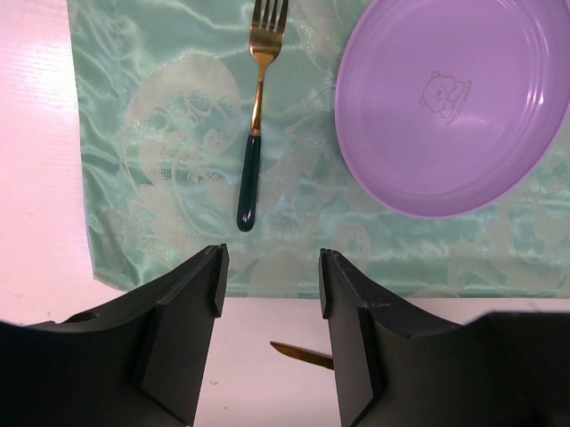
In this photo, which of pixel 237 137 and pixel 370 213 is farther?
pixel 370 213

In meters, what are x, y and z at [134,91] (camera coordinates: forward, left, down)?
(0.254, 0.110, -0.092)

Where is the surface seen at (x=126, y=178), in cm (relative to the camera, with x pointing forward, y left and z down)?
(27.6, 12.5, -3.0)

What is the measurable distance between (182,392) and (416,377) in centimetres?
7.3

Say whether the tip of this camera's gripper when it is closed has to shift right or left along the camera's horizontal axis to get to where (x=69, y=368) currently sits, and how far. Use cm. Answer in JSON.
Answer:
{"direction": "left", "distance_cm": 2.6}

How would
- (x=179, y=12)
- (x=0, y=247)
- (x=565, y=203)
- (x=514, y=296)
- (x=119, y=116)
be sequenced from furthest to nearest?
(x=514, y=296)
(x=565, y=203)
(x=0, y=247)
(x=119, y=116)
(x=179, y=12)

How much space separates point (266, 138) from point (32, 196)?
0.191m

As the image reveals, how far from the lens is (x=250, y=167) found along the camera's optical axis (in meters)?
0.283

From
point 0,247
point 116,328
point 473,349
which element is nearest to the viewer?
point 473,349

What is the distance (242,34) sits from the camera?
0.814 feet

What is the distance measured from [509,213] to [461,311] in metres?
0.119

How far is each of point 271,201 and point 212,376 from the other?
8.09 inches

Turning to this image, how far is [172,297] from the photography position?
0.091m

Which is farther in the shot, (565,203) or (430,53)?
(565,203)

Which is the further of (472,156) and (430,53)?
(472,156)

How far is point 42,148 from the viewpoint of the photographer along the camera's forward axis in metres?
0.262

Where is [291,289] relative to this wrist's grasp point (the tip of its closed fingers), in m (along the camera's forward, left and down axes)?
(0.184, -0.012, 0.053)

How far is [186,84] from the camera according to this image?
0.843 ft

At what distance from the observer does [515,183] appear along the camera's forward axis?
0.983 ft

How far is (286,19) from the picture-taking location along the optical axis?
0.813 feet

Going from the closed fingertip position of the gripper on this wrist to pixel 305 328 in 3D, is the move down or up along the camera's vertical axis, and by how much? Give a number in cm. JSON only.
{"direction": "down", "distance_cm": 9.9}

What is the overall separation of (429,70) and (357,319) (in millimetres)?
260

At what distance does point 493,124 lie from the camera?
0.982ft

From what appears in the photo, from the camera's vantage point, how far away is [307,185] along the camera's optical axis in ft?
0.979

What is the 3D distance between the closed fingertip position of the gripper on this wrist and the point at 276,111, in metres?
0.156

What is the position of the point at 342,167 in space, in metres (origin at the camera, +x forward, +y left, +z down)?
(0.297, -0.049, -0.042)

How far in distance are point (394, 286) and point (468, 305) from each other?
3.98 inches
